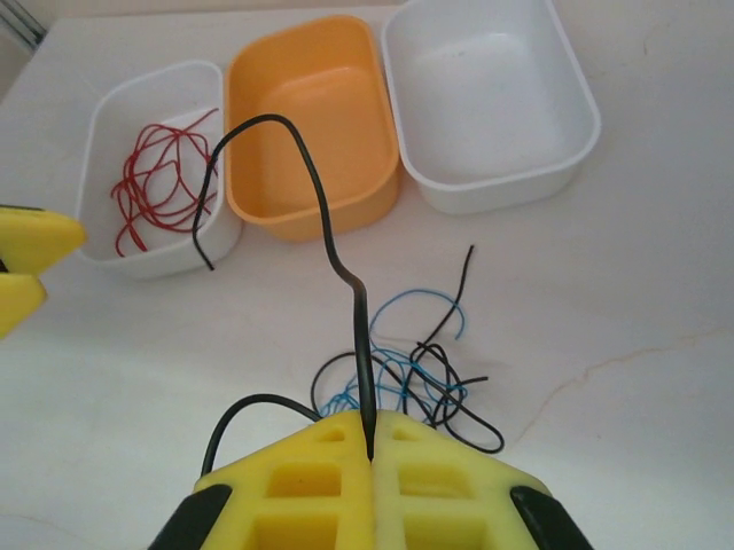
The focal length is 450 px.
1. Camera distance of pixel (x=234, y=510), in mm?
Approximately 58 mm
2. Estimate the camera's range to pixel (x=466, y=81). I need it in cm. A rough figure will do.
Approximately 48 cm
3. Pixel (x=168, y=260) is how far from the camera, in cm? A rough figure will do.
Approximately 43 cm
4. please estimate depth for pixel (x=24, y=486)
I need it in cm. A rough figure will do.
Approximately 42 cm
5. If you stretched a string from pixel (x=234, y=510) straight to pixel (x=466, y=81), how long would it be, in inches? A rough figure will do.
Approximately 20 in
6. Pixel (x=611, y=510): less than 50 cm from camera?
Yes
